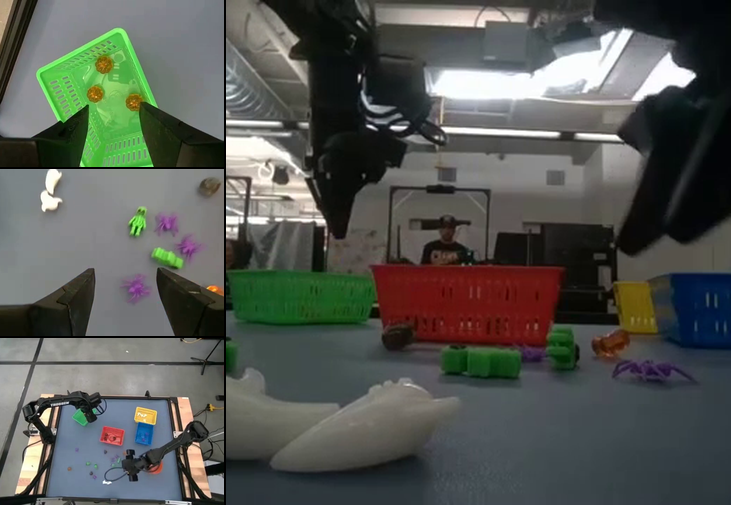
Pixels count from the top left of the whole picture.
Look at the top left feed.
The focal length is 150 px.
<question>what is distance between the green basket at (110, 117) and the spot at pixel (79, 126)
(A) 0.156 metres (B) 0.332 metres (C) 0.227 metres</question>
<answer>(A)</answer>
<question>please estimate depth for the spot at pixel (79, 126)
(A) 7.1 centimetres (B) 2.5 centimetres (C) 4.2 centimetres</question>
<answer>(A)</answer>
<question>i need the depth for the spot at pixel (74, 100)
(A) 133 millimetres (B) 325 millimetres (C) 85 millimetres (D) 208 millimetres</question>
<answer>(D)</answer>
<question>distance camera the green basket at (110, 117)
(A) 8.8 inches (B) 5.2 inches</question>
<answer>(A)</answer>
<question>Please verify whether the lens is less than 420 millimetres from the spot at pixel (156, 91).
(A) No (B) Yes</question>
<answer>(B)</answer>
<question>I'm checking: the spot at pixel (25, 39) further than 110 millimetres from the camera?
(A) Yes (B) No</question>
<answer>(A)</answer>
